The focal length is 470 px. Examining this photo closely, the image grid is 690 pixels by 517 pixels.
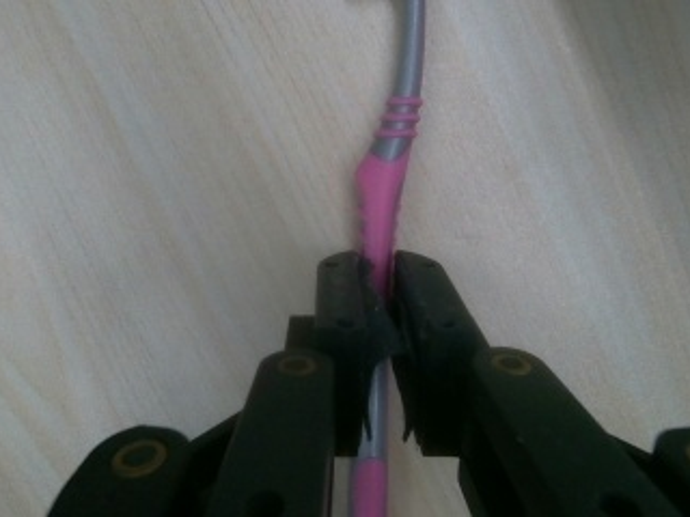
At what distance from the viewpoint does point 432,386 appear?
2.96 inches

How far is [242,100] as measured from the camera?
0.114 metres

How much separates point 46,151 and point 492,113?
11.2 centimetres

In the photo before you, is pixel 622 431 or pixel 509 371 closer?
pixel 509 371

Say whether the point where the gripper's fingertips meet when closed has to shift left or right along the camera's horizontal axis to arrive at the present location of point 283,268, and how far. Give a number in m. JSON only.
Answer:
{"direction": "left", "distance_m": 0.021}

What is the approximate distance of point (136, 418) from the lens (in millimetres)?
125

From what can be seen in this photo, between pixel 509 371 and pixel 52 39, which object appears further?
pixel 52 39

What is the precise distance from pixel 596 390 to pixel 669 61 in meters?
0.083

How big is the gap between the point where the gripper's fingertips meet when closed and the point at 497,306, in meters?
0.035

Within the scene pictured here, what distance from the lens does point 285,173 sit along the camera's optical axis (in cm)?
11.6

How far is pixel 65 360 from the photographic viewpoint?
123mm

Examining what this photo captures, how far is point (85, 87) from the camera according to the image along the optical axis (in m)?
0.114

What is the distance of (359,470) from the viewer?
9.9 cm

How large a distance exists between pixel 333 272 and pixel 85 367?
80 millimetres

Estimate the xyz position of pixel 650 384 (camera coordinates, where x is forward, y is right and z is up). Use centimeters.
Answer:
(12.4, 8.0, -3.3)

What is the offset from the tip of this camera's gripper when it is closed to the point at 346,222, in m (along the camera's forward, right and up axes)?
(0.004, -0.005, 0.015)

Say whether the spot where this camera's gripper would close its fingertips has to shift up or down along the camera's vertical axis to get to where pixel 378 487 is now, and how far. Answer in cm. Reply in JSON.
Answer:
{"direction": "down", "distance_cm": 4.2}

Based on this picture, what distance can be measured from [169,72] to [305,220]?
49 millimetres

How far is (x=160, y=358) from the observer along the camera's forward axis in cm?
12.3

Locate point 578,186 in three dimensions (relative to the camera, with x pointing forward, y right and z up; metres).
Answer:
(0.117, 0.058, 0.018)

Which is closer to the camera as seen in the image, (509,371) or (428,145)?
(509,371)

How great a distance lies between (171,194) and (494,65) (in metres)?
0.085

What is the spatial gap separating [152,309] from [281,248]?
0.038 m

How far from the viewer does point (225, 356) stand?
0.123m

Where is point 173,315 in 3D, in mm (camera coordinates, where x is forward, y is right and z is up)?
(121, -45, -15)
